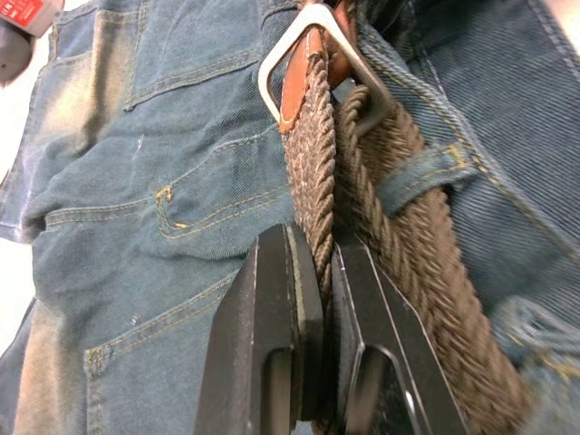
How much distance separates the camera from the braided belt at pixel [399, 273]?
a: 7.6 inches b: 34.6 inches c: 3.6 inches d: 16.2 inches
c

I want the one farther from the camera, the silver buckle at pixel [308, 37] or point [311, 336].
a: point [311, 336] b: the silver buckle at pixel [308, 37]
b

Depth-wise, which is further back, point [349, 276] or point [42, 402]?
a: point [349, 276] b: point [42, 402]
b

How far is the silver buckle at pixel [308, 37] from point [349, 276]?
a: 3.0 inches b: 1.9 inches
a

